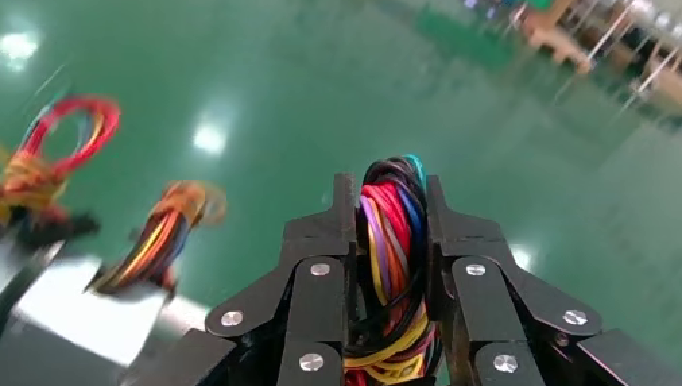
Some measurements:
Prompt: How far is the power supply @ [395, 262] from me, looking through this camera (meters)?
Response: It's 0.136m away.

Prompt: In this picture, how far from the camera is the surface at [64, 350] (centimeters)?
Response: Looks like 33.6cm.

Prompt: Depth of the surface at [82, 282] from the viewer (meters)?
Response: That's 0.358m.

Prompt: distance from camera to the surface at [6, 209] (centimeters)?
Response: 34.6cm or so.

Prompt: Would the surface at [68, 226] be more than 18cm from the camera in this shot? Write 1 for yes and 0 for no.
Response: 1

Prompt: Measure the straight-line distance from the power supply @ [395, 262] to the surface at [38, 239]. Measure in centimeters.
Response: Best guess: 29.1cm.

